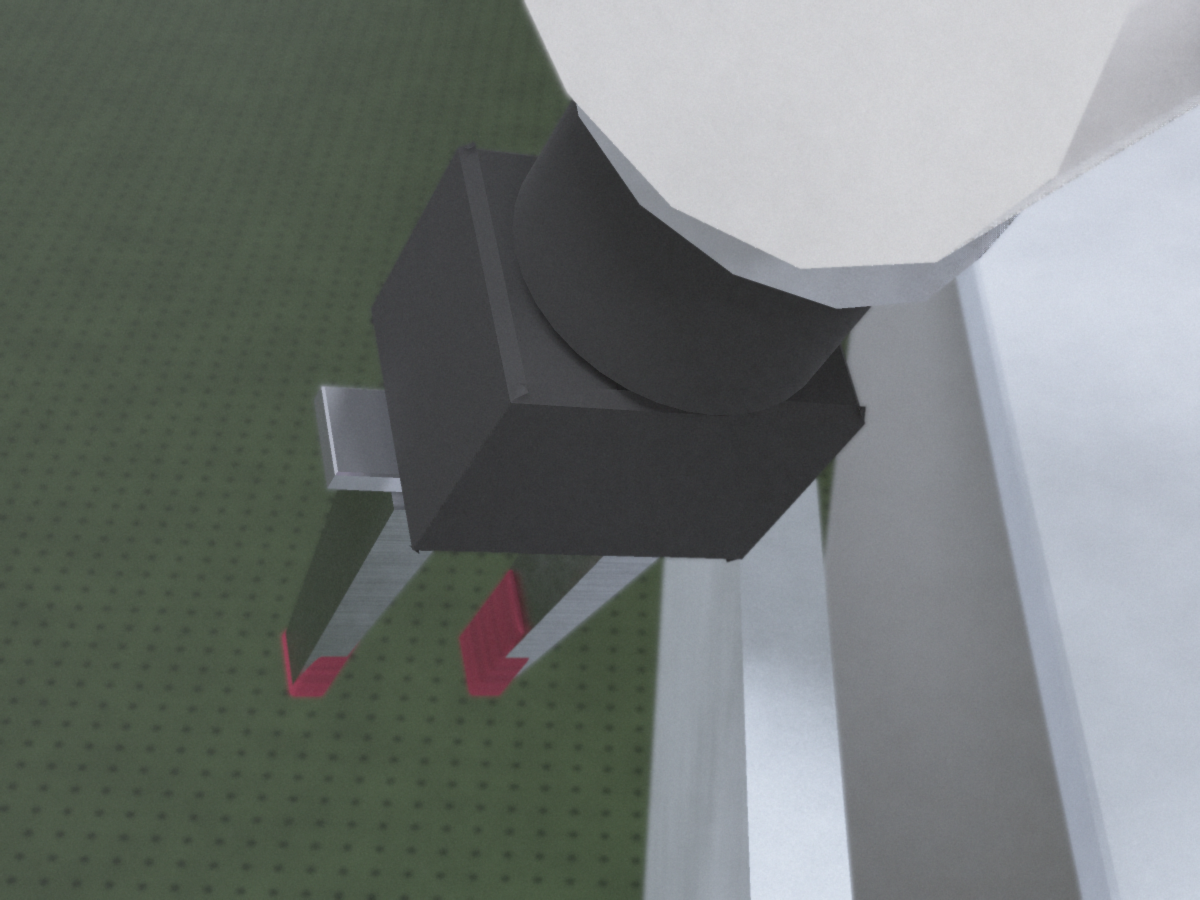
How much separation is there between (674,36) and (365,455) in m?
0.143

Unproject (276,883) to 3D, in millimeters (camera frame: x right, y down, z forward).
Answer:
(-249, 333, 1632)

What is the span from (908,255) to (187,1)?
2.843 metres

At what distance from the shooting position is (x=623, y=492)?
38.7cm

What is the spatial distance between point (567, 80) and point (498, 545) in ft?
0.396

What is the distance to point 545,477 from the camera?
376 millimetres

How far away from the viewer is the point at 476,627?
497 millimetres

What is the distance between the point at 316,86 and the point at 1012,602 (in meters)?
1.700

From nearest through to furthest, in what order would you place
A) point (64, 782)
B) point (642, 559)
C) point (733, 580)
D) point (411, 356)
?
point (411, 356) → point (642, 559) → point (733, 580) → point (64, 782)

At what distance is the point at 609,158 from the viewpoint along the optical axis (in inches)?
12.66

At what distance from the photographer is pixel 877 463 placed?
4.046 feet

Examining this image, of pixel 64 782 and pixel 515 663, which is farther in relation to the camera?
pixel 64 782

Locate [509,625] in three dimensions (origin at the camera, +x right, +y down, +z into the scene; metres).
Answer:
(-0.020, 0.040, 0.480)

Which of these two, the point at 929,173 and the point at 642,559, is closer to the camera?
the point at 929,173

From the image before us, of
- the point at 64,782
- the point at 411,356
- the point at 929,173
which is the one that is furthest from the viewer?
the point at 64,782

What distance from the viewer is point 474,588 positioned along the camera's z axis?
1932 mm

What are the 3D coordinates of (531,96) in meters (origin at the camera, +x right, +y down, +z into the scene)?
(-0.089, -0.460, 2.762)

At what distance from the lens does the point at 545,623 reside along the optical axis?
0.470 metres

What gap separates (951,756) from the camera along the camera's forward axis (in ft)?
4.475

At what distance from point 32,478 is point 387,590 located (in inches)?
66.45

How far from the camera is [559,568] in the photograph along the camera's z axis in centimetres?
46.0

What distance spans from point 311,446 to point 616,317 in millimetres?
1783
